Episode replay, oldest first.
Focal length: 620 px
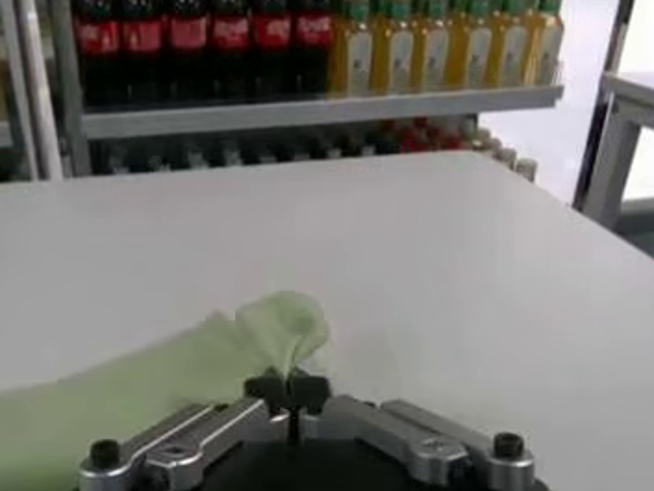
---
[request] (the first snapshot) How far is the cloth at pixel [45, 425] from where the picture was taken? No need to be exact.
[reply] 270 mm
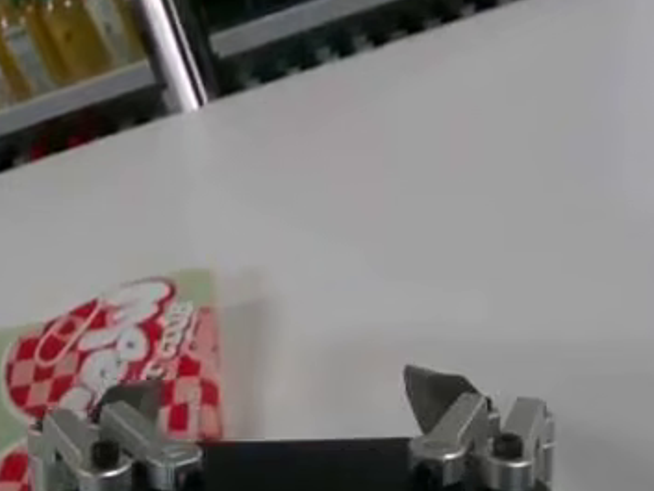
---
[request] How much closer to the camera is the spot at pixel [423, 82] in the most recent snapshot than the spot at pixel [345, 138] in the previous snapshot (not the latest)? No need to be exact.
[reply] 832 mm
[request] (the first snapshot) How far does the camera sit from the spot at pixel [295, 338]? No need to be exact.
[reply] 327 mm
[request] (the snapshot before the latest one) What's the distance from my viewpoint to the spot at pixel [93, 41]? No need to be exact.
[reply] 927 mm
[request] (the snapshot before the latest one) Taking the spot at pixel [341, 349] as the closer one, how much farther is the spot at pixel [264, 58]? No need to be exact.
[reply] 682 mm
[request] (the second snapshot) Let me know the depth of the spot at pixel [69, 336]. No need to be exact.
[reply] 325 mm
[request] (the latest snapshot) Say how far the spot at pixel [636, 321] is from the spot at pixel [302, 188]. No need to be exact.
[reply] 219 mm
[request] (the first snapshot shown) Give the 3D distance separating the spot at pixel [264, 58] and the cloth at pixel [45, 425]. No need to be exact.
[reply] 855 mm
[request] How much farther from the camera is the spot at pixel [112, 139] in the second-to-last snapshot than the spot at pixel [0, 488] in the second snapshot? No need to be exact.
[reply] 921 mm
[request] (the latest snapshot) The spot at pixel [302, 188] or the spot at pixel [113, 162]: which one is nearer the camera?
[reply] the spot at pixel [302, 188]
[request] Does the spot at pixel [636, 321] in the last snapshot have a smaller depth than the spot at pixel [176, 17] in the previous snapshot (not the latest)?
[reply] yes
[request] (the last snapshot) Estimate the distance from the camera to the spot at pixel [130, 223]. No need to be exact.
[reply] 435 mm
